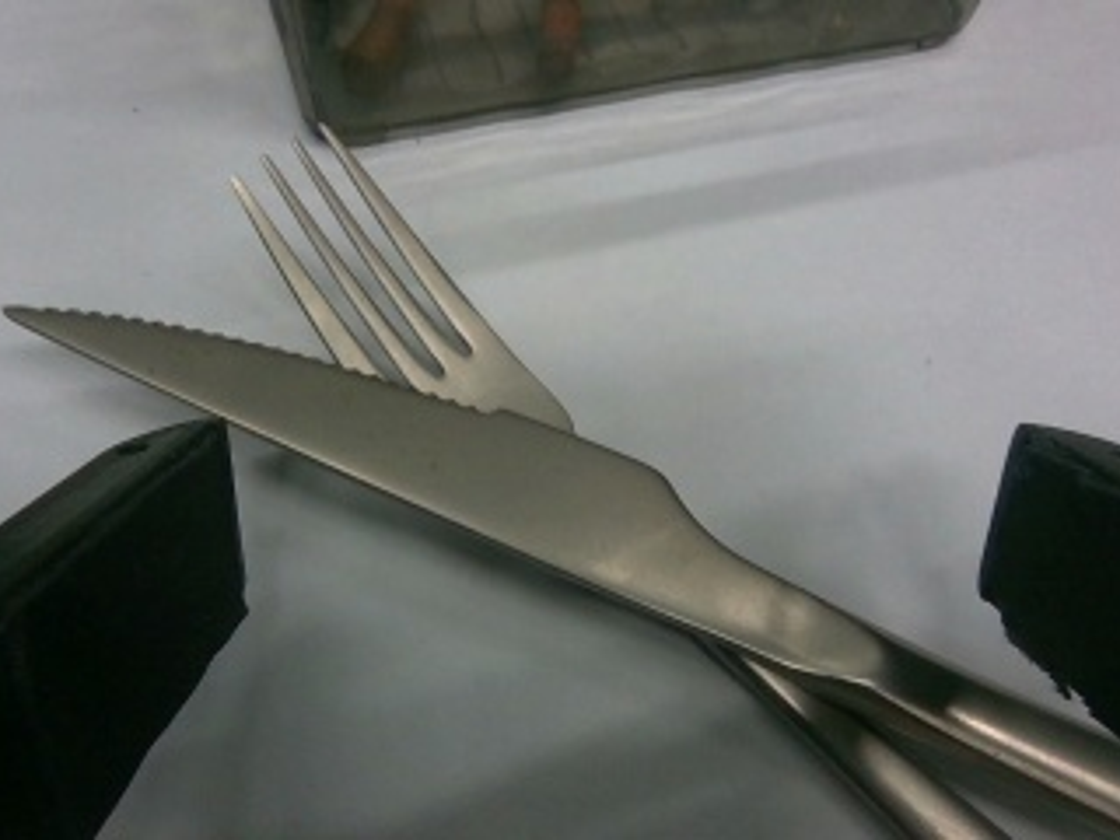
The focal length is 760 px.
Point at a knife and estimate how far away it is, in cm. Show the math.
Location: (516, 481)
Edges: (593, 587), (649, 466)
Size in pixels = sqrt((649 - 593)^2 + (587 - 466)^2) = 133 px
True size: about 1.8 cm
Depth = focal length * true size / size in pixels = 760 * 1.8 / 133 = 10.3 cm
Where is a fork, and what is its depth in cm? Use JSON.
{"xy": [460, 365], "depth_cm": 12.7}
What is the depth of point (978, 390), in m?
0.131
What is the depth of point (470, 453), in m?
0.099
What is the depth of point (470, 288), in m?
0.136
